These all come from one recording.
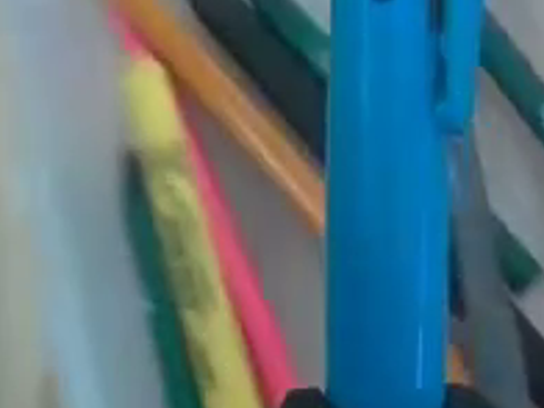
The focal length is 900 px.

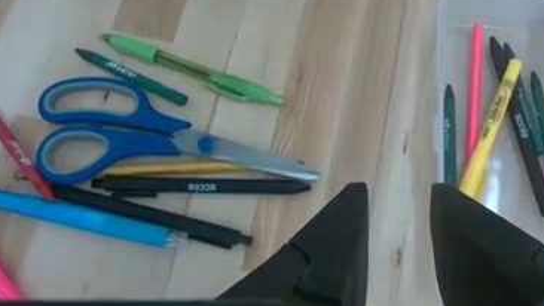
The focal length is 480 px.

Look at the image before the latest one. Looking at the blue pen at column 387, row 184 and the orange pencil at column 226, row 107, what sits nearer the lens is the blue pen.
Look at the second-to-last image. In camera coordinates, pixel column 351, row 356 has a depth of 9.5 cm.
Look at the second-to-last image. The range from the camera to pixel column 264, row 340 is 17.4 cm.
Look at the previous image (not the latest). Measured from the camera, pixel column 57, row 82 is 19.6 cm away.
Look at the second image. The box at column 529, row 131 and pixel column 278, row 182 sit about 18.1 cm from each other.
